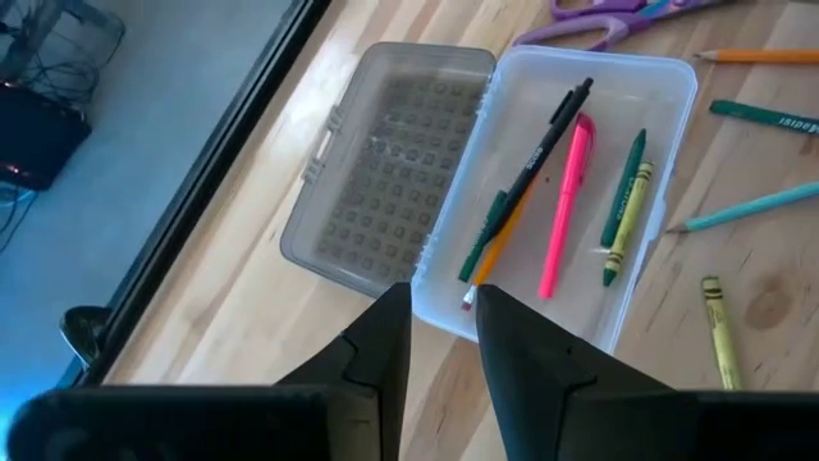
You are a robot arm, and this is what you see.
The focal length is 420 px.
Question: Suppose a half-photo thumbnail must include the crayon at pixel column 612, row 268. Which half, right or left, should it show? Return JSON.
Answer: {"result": "right"}

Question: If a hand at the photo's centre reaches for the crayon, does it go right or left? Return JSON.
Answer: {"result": "right"}

